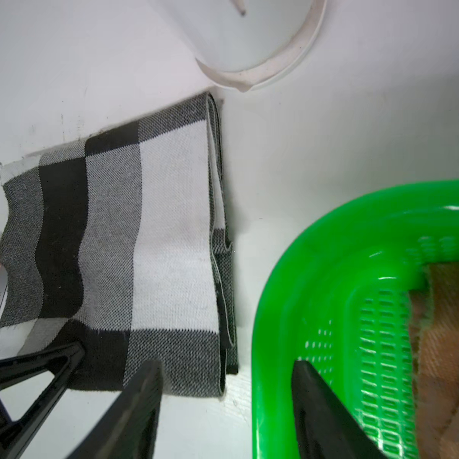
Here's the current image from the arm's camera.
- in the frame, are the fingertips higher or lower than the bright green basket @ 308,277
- In the frame, the fingertips appear lower than the bright green basket @ 308,277.
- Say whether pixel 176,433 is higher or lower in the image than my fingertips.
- In the image, pixel 176,433 appears lower than the fingertips.
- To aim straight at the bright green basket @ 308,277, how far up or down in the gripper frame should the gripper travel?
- 1.3cm up in the tool frame.
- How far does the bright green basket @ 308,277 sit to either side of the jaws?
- For the bright green basket @ 308,277: 4.1cm to the right.
